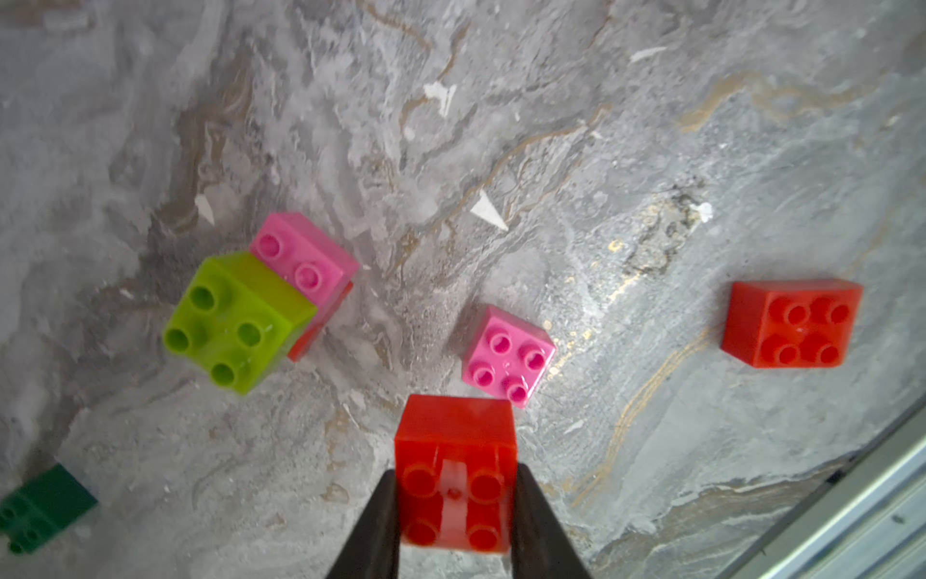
From the camera's view, to reach the lime green brick @ (239, 318), which way must the red lego brick @ (455, 437) travel horizontally?
[1] right [2] left
[2] left
Which vertical direction in the image is the red lego brick @ (455, 437) from the lime green brick @ (239, 318)? Select up or down.
[1] down [2] up
[1] down
compared to the pink brick @ (506, 360), is the red lego brick @ (455, 437) closer to or farther from the camera?
[1] closer [2] farther
[1] closer
Compared with the pink brick @ (506, 360), which side is the lime green brick @ (239, 318) on in the image, left or right?
[1] left [2] right
[1] left
